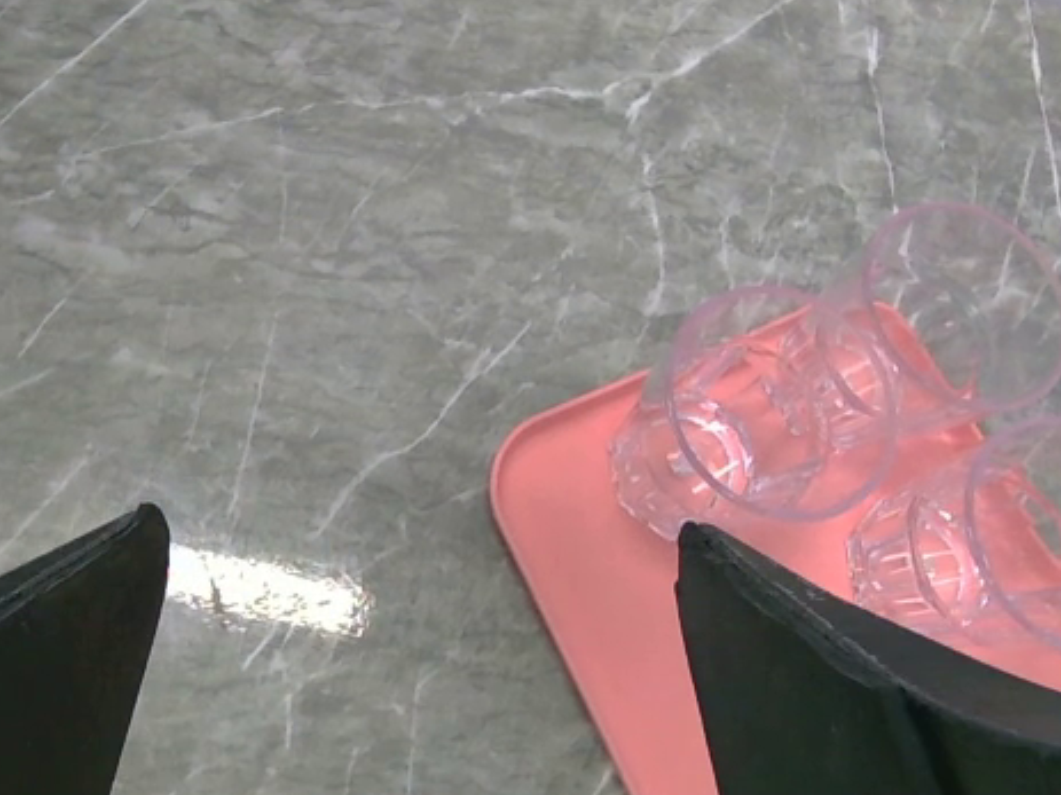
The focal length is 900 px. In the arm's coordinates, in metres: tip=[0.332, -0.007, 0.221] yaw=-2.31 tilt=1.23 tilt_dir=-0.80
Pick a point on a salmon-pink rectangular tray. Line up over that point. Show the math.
Salmon-pink rectangular tray: pixel (599, 573)
Going straight down, the gripper lands at: (346, 659)
Error right in the picture ≈ 0.101 m
Error up in the picture ≈ 0.036 m
Picture right, in the arm's axes = (cos(yaw), sin(yaw)) = (cos(-2.31), sin(-2.31)) = (-0.674, -0.739)
Picture up, in the arm's axes = (-sin(yaw), cos(yaw)) = (0.739, -0.674)
Move = error right × picture right + error up × picture up = 0.101 × (-0.674, -0.739) + 0.036 × (0.739, -0.674) = (-0.041, -0.099) m
Goal = tip + move = (0.332, -0.007) + (-0.041, -0.099) = (0.291, -0.106) m
Length of the move = √((-0.041)² + (-0.099)²) = 0.107 m
Lined up before the move (within 0.02 m)? 0.107 ≥ 0.02, so no
